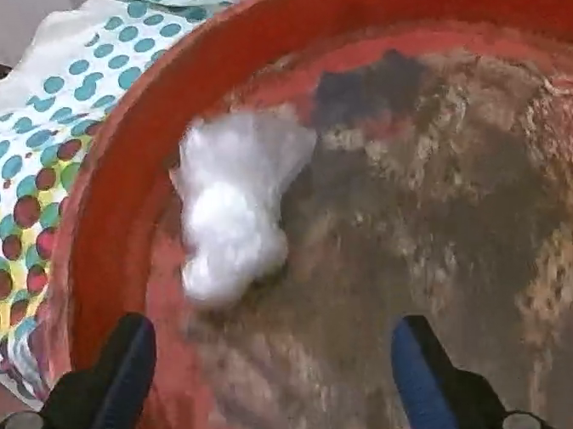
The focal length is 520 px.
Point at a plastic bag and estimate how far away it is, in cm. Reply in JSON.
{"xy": [240, 161], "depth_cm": 18.6}
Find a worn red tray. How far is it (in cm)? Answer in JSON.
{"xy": [533, 169], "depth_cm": 21.3}
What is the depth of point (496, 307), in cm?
18.0
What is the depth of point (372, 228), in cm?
20.7
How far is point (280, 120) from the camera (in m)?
0.192
